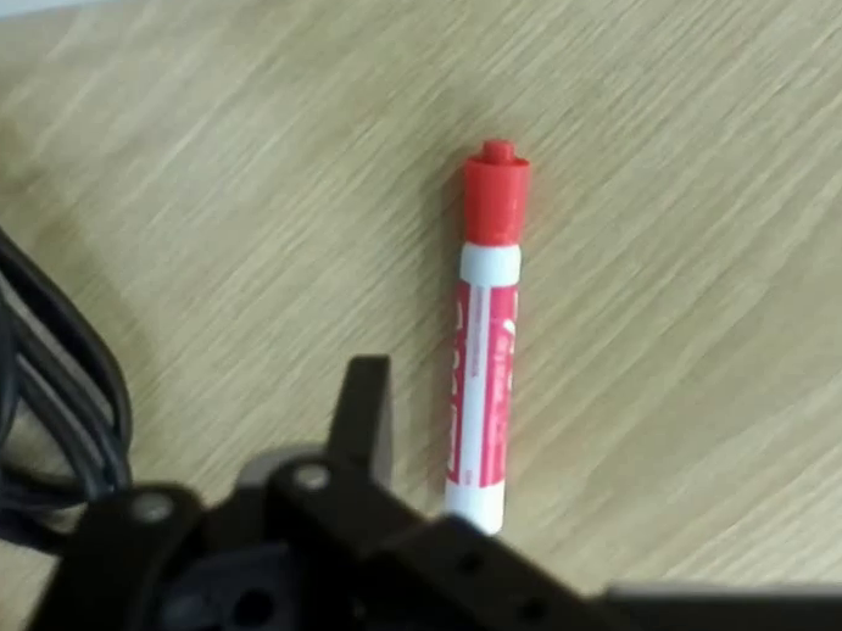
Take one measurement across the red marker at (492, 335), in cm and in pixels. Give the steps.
Actual size ≈ 1.6 cm
Edges: (455, 334), (514, 337)
Size in pixels = √((514 − 455)² + (337 − 334)²) = 59 px
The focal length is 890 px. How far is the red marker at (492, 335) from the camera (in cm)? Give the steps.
Distance = focal length × actual size ÷ size in pixels = 890 × 1.6 ÷ 59 = 24.1 cm
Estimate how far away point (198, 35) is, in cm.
23.2
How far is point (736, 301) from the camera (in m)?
0.272
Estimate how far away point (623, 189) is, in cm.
25.6
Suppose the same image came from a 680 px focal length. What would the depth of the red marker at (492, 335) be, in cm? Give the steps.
Distance = focal length × actual size ÷ size in pixels = 680 × 1.6 ÷ 59 = 18.4 cm
